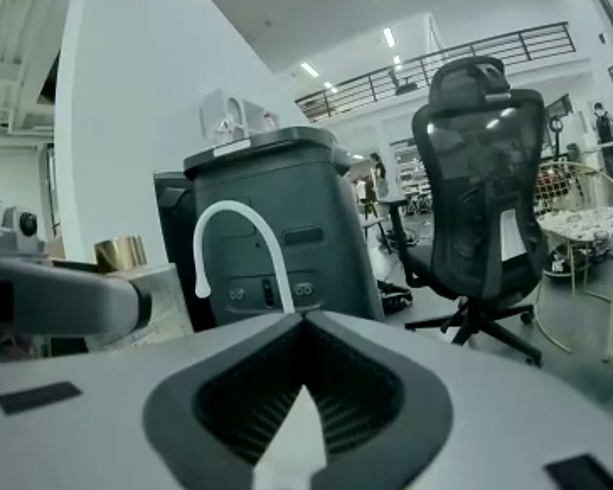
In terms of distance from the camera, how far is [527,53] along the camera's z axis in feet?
10.39

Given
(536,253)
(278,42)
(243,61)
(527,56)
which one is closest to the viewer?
(536,253)

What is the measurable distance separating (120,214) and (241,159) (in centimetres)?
38.3

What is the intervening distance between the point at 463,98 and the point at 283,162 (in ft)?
1.88

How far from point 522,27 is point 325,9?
14.170 ft

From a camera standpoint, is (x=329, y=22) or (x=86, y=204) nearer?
(x=86, y=204)

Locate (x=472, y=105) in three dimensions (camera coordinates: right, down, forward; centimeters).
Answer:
(49.0, -38.5, 58.6)

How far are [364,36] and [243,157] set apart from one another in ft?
18.80

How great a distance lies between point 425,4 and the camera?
3627 millimetres

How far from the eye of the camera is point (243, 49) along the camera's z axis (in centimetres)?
254.9

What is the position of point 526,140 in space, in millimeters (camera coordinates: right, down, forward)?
(714, -301, 620)

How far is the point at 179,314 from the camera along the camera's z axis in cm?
14.2

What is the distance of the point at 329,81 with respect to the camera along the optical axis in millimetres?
5124

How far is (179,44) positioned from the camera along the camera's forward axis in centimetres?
167.8

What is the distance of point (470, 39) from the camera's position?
3.61 meters

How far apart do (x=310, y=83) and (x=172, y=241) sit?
18.284 feet

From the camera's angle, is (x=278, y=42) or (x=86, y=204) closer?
(x=86, y=204)

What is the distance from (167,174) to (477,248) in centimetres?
129.2

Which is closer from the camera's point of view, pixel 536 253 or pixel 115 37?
pixel 115 37

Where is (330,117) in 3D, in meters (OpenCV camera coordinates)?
(0.522, -2.664, 4.861)

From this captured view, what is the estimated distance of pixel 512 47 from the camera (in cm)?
325.2

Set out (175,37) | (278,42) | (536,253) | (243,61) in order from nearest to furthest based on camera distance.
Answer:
(536,253) → (175,37) → (243,61) → (278,42)

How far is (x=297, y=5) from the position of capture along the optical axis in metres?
3.84
